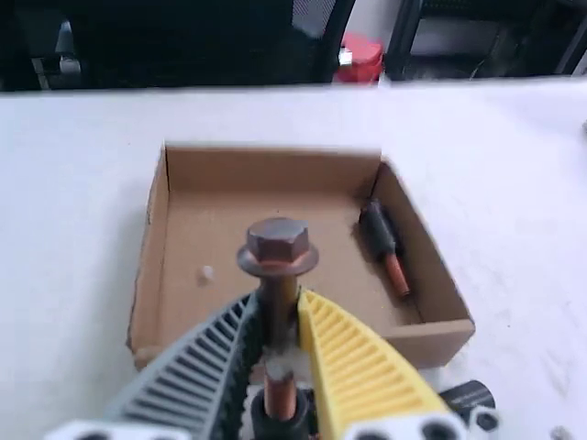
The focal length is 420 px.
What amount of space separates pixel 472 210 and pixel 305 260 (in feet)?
0.87

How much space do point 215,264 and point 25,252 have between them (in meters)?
0.11

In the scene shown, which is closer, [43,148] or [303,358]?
[303,358]

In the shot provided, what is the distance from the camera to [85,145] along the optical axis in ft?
1.06

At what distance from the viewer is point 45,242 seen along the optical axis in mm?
257

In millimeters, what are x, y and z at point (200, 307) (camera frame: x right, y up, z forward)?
(-49, -54, 242)

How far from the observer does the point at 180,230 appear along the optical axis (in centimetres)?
28.1

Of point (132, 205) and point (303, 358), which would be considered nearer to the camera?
point (303, 358)

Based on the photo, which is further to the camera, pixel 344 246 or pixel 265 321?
pixel 344 246

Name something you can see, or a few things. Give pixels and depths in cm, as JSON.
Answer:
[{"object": "bolt", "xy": [278, 249], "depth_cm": 10.6}]

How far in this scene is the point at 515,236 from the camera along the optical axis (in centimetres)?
32.1

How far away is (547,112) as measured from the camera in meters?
0.48

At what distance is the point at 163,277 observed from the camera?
0.25m

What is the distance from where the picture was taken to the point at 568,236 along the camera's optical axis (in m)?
0.33

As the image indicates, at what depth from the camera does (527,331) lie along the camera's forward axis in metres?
0.26

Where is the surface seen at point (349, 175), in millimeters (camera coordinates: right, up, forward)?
(48, 29, 307)

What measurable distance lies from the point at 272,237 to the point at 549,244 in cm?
29.9

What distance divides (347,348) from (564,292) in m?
0.26
